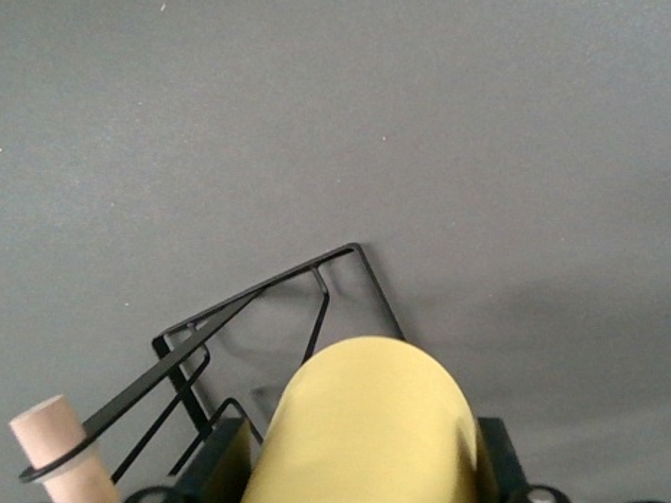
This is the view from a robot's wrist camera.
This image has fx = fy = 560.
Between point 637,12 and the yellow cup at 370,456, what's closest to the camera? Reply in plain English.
The yellow cup at 370,456 is closer to the camera.
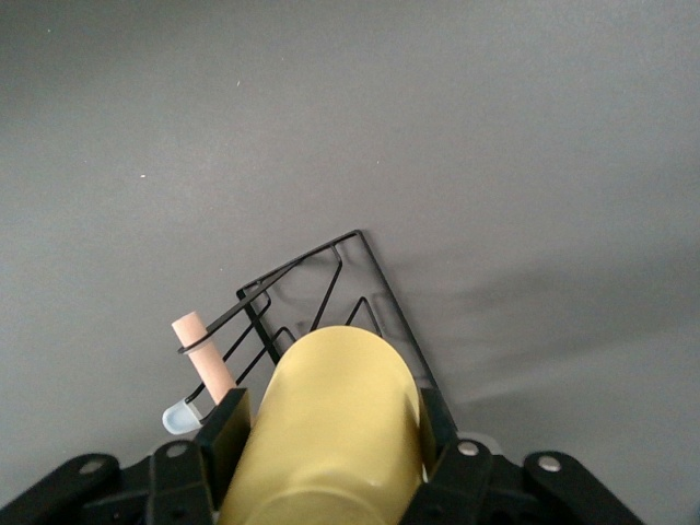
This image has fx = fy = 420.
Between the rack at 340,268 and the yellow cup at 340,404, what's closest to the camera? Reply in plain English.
The yellow cup is closer to the camera.
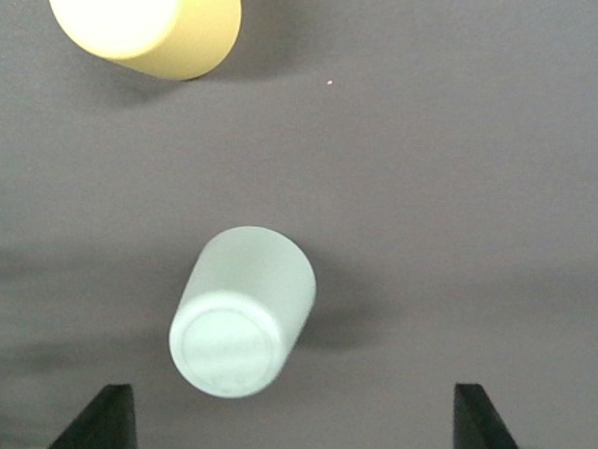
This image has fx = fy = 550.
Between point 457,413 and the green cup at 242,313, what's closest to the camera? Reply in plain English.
Point 457,413 is closer to the camera.
